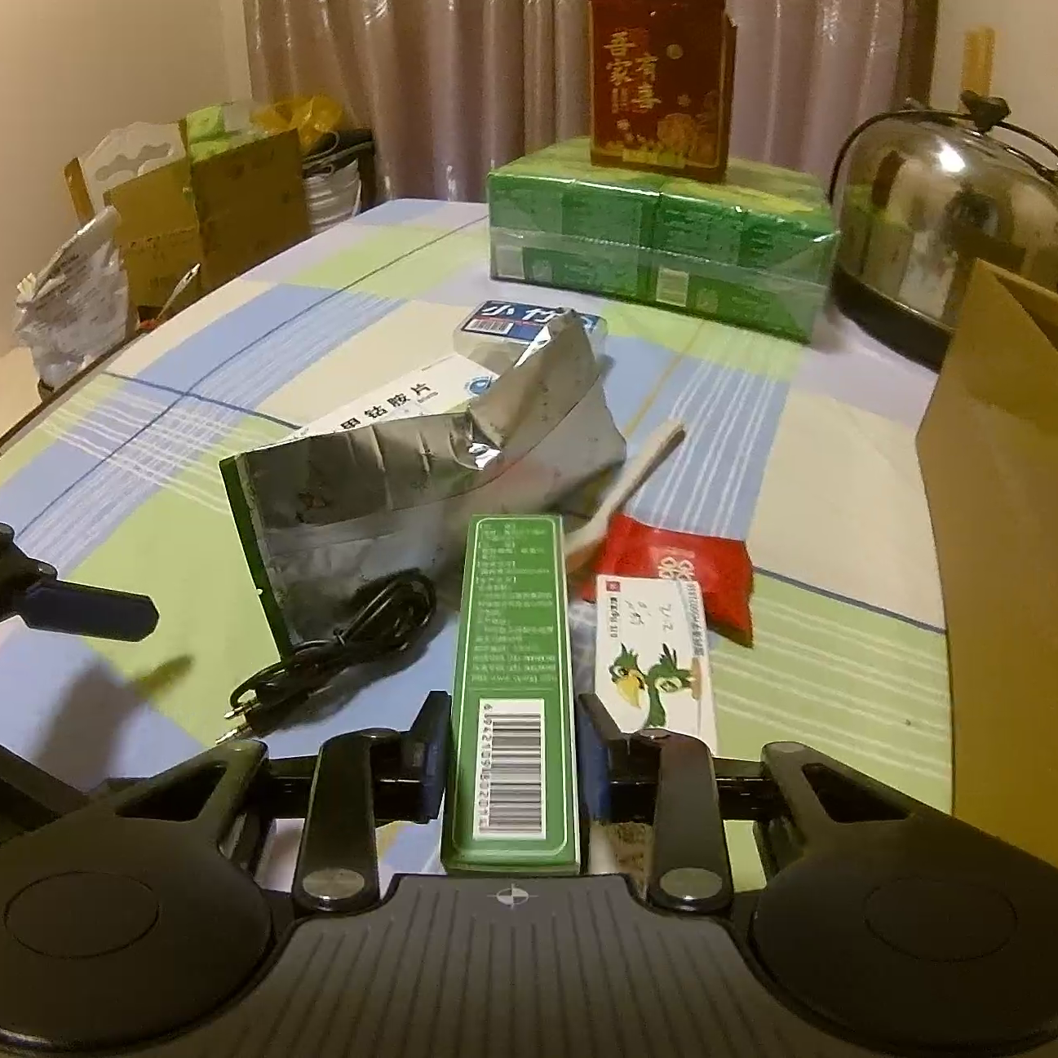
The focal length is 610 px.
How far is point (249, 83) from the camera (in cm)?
131.5
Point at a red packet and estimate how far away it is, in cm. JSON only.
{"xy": [685, 568], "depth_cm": 22.3}
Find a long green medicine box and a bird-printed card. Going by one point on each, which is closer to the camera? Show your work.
Long green medicine box: at (513, 650), depth ≈ 12.9 cm
Bird-printed card: at (656, 659), depth ≈ 19.2 cm
Compare the depths: 12.9 < 19.2
Closer: long green medicine box
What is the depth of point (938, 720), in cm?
18.5
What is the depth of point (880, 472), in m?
0.28
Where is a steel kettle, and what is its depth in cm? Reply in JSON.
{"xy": [954, 210], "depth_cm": 30.5}
